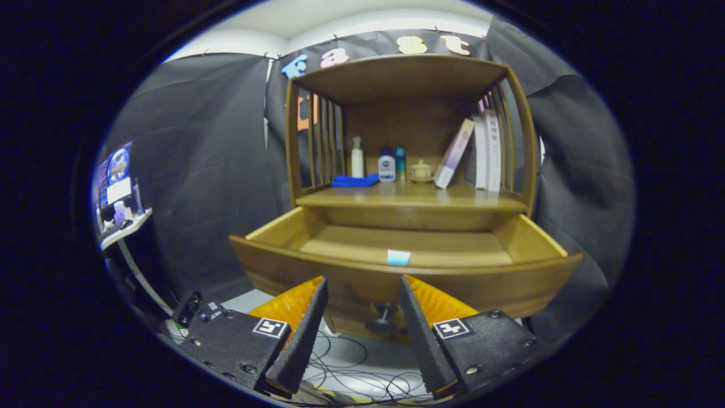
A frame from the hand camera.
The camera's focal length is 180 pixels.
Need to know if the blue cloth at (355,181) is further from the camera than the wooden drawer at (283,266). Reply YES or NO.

YES.

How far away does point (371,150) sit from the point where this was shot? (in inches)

Approximately 26.6 in.

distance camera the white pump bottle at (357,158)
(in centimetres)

Depth: 65.3 cm.

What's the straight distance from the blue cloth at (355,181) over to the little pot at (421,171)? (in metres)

I get 0.219 m.

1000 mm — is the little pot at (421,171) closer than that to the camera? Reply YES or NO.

YES.

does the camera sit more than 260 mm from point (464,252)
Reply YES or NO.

YES.

